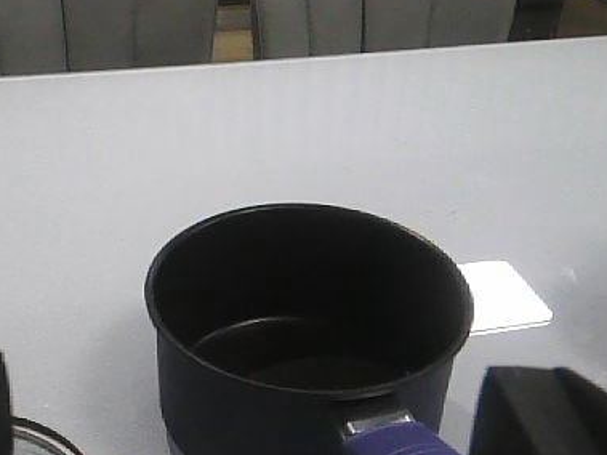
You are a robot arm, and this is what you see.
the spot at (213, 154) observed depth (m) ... 0.73
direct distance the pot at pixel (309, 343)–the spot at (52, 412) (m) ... 0.16
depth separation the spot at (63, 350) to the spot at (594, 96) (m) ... 0.43
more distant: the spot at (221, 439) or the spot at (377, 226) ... spot at (377, 226)
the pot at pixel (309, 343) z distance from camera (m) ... 0.50
